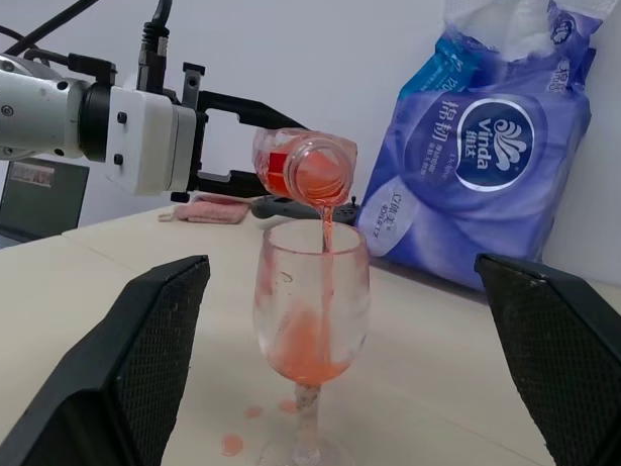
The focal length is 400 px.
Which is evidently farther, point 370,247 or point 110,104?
point 370,247

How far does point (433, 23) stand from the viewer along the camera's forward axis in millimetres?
645

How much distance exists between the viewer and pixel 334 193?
0.24m

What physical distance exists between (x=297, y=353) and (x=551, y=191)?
41.5cm

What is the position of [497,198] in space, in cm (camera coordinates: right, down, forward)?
(24.3, -4.5, 51.8)

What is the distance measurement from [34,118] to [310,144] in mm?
157

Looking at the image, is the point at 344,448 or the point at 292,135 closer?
the point at 292,135

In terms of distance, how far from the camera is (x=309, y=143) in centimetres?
22.7

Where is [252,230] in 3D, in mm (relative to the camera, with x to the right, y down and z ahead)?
(-111, -4, 766)

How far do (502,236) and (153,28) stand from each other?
0.45 m

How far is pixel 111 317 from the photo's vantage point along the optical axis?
0.07 meters

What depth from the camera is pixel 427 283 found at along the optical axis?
1.891 feet

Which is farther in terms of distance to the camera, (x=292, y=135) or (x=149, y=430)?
(x=292, y=135)

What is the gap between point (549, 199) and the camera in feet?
1.60

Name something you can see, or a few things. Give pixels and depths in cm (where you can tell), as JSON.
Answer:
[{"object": "drink", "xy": [326, 225], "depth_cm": 23.7}, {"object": "bottle", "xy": [306, 168]}, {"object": "wine glass", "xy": [311, 320]}]

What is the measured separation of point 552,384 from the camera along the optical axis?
73mm

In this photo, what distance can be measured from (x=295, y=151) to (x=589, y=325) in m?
0.18

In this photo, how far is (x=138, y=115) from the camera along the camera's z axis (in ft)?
0.67
